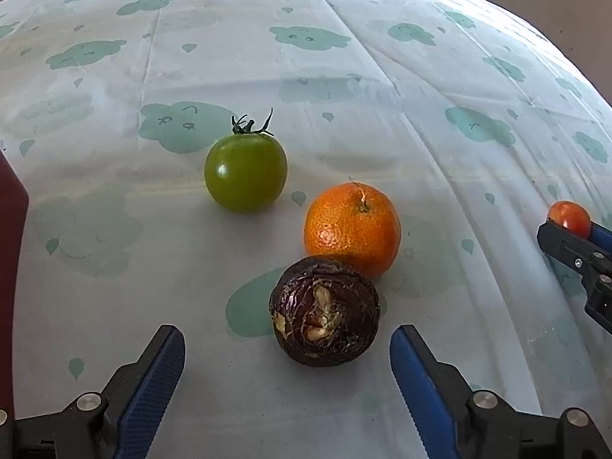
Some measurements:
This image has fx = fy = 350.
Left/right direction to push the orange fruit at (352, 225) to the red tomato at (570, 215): right.
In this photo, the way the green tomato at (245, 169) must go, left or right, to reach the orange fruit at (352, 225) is right.
